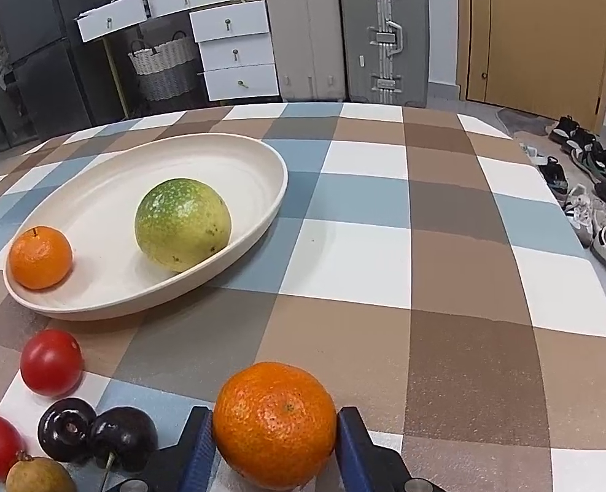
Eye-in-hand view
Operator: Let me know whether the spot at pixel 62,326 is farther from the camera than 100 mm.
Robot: Yes
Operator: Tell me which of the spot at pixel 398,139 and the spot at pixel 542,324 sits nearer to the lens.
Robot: The spot at pixel 542,324
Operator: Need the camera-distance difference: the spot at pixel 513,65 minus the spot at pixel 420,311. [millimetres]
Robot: Around 1661 mm
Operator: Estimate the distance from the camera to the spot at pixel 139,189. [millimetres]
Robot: Around 306 mm
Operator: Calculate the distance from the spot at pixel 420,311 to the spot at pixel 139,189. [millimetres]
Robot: Around 249 mm
